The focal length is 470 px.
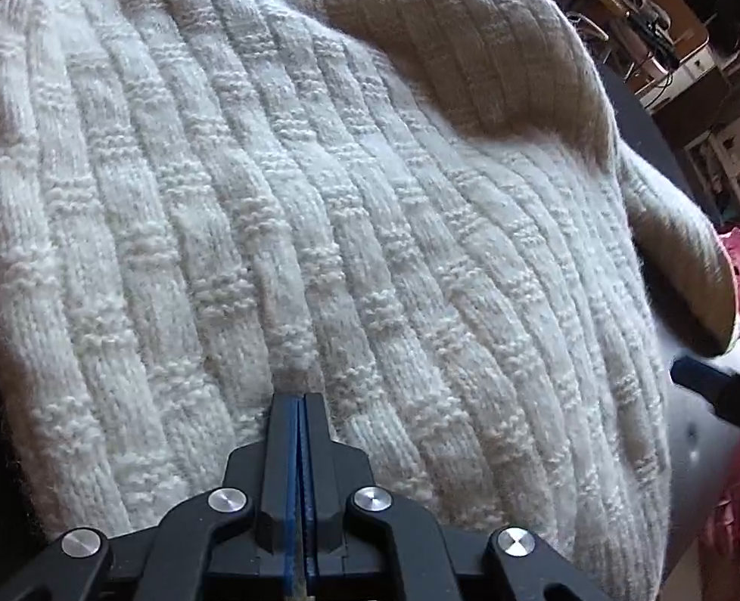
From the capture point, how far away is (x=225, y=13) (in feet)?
0.454

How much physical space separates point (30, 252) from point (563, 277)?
0.163 metres

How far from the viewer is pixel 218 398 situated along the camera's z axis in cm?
10.1

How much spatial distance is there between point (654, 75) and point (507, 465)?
1.854m

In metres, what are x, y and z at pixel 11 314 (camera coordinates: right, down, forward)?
(-0.073, 0.004, 0.074)

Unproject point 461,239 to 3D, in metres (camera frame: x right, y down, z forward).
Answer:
(0.030, -0.019, 0.147)

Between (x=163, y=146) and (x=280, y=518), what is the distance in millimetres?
99

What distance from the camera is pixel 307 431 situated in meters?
0.094

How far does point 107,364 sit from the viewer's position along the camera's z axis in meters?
0.086

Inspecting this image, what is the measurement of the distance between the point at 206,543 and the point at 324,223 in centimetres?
8.7

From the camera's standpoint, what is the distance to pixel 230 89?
132 mm

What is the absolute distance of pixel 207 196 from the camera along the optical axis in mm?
114

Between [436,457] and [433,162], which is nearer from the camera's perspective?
[436,457]

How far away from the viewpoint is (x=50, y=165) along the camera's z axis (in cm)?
8.9

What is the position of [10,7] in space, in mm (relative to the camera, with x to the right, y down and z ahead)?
(-105, -90, 86)

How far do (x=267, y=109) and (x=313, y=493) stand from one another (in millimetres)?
117

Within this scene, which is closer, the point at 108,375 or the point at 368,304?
the point at 108,375

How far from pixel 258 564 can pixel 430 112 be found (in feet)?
0.581

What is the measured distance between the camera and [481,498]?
0.114 meters

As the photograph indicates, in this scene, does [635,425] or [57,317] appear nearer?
[57,317]

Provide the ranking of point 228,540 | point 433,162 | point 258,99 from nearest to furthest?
point 228,540 < point 258,99 < point 433,162

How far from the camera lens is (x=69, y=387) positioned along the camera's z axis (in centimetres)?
7.9

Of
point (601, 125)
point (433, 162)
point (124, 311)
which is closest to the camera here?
point (124, 311)
